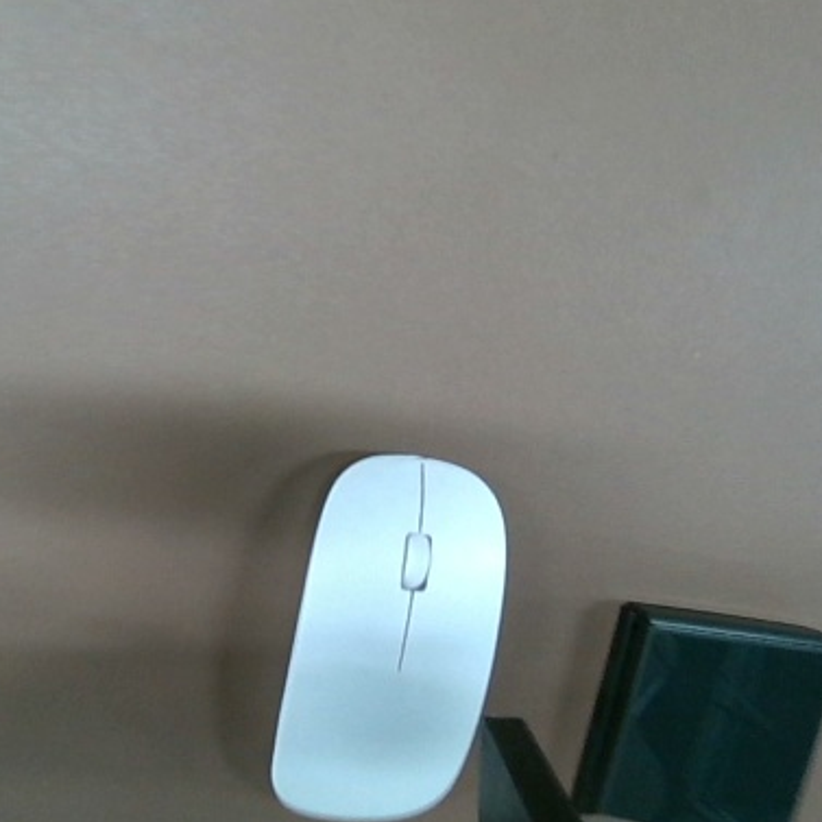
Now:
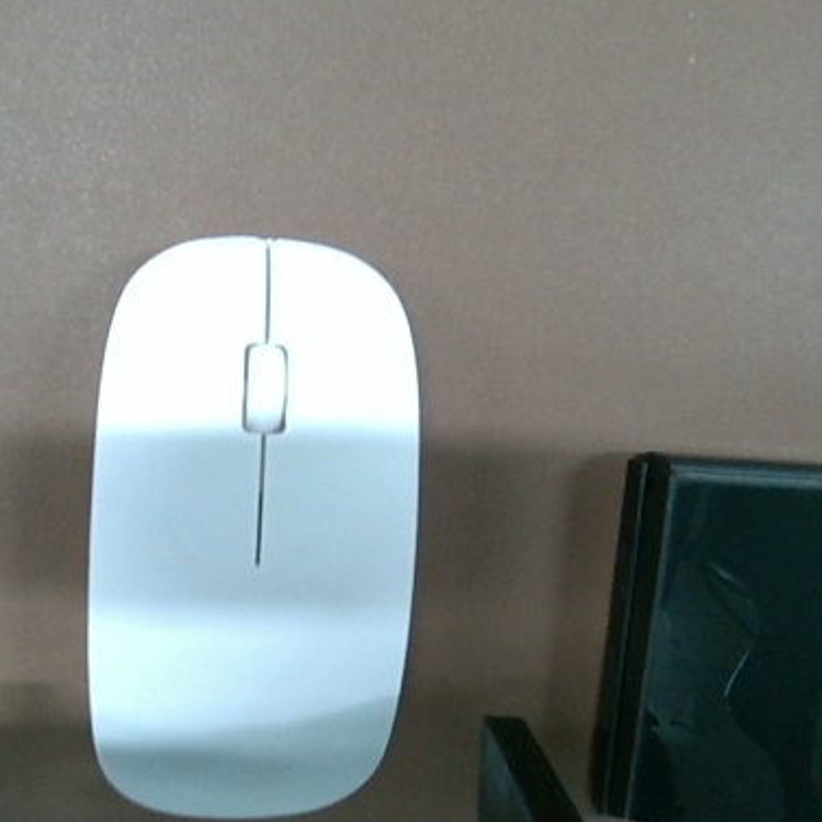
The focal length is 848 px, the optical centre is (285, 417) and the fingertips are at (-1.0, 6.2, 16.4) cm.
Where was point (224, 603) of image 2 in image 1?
[374, 693]
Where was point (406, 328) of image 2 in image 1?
[503, 529]
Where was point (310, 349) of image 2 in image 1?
[445, 538]
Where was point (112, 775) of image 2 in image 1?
[279, 789]
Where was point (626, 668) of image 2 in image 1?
[605, 738]
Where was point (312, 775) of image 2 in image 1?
[405, 794]
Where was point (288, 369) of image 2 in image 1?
[431, 550]
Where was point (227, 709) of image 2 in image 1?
[361, 755]
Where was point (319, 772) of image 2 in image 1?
[410, 793]
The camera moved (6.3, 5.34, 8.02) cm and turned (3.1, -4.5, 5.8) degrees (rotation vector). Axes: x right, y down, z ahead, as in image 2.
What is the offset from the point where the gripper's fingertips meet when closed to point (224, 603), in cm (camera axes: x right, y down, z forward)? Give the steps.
Match in image 1: (374, 693)
Lens distortion: small
With the camera's turn undone = (374, 693) rotated by (-3.1, 4.5, -5.8) degrees = (475, 734)
Disparity in x = 475 - 224 = 251 px
Pixels from centre = 475 - 285 = 190 px
Depth = (focal length * move right - pixels from centre * move ahead) / disparity = (848 * 6.3 - 190 * 8.02) / 251 = (5342.4 - 1523.8) / 251 = 3818.6 / 251 = 15.2 cm
Right of the camera = (x - centre x) * depth / focal length = (224 - 285) * 15.2 / 848 = -1.1 cm
Down from the camera = (y - centre y) * depth / focal length = (603 - 417) * 15.2 / 848 = 3.3 cm
Offset = (right, down, depth) - fingertips = (-1.1, 3.3, 15.2) - (-1.0, 6.2, 16.4) = (-0.1, -2.9, -1.2) cm
Between the fingers? no
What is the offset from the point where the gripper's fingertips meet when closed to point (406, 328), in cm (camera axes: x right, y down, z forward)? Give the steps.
Match in image 1: (503, 529)
Lens distortion: small
With the camera's turn undone = (503, 529) rotated by (-3.1, 4.5, -5.8) degrees = (591, 552)
Disparity in y = 552 - 328 = 224 px
Pixels from centre = 552 - 417 = 135 px
Depth = (focal length * move down - pixels from centre * move ahead) / disparity = (848 * 5.34 - 135 * 8.02) / 224 = (4528.32 - 1082.7) / 224 = 3445.62 / 224 = 15.4 cm
Right of the camera = (x - centre x) * depth / focal length = (406 - 285) * 15.4 / 848 = 2.2 cm
Down from the camera = (y - centre y) * depth / focal length = (328 - 417) * 15.4 / 848 = -1.6 cm
Offset = (right, down, depth) - fingertips = (2.2, -1.6, 15.4) - (-1.0, 6.2, 16.4) = (3.2, -7.8, -1.0) cm
Between the fingers? no
